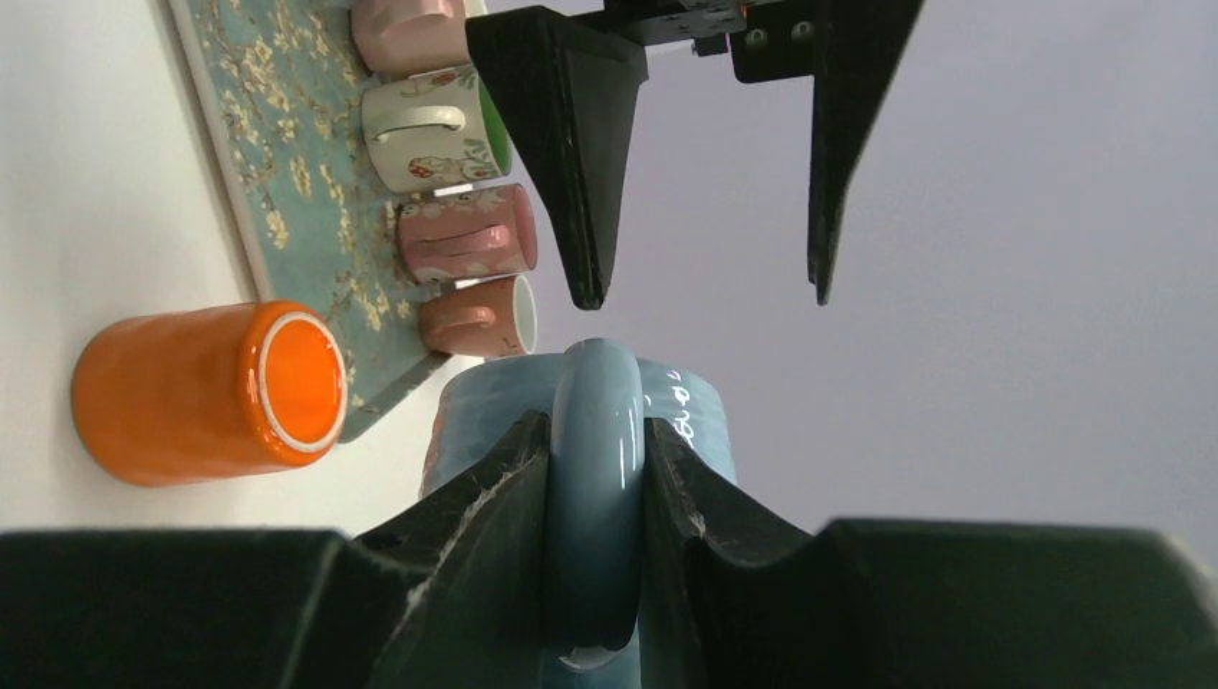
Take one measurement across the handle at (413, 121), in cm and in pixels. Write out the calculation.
Physical size ≈ 8.0 cm
Endpoints: (369, 128), (463, 114)
Apparent size = √((463 - 369)² + (128 - 114)²) = 95 px
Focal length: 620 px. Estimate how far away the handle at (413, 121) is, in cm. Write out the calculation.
Distance = focal length · physical size / apparent size = 620 · 8.0 / 95 = 52.2 cm
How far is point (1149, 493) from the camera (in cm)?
63.7
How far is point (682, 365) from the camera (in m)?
0.775
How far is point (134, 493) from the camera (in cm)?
29.5
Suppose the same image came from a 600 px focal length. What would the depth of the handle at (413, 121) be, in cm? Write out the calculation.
Distance = focal length · physical size / apparent size = 600 · 8.0 / 95 = 50.5 cm
